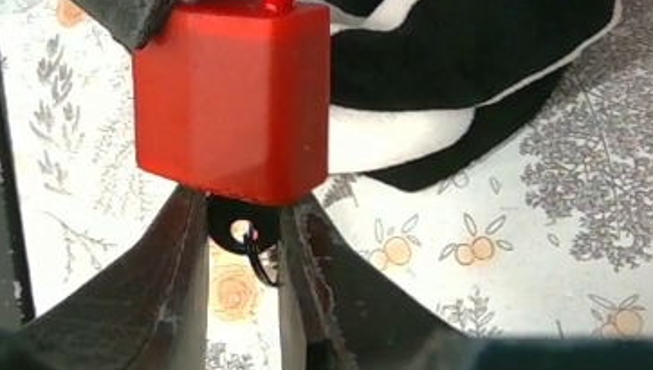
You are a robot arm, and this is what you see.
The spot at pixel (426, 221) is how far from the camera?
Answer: around 13.8 inches
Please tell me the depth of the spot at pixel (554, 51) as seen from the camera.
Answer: around 11.0 inches
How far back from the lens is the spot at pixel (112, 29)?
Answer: around 4.9 inches
